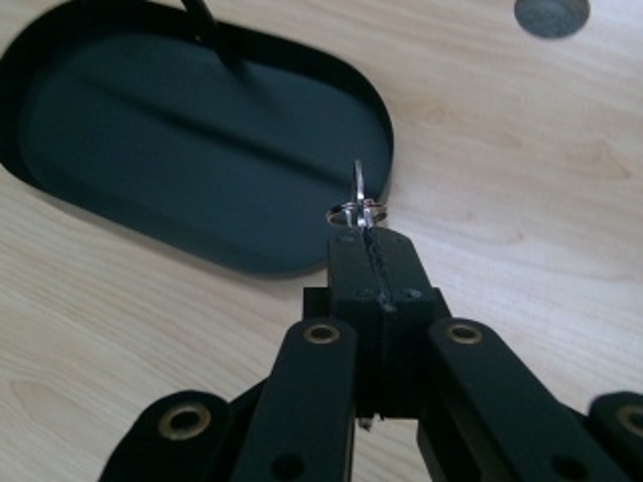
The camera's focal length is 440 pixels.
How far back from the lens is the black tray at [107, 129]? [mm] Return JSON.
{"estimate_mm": 327}
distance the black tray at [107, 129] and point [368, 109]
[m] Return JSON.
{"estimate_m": 0.194}
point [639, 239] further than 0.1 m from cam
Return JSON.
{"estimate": true}
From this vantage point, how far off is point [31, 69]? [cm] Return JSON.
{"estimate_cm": 33.6}
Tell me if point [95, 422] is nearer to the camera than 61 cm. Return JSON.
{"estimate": true}
